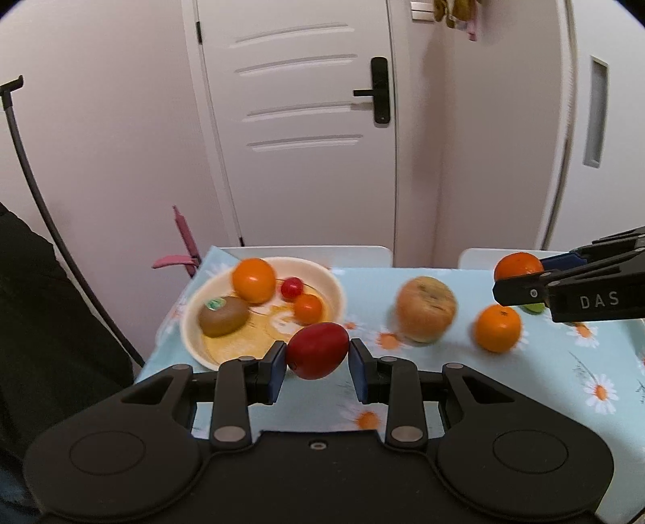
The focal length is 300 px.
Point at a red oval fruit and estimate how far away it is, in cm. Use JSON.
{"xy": [319, 351], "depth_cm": 13.7}
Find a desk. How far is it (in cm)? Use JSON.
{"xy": [565, 387], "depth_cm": 23.5}
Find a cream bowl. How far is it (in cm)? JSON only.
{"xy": [333, 287], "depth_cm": 37.0}
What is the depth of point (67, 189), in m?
0.527
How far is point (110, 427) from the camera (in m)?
0.053
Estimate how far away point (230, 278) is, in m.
0.413
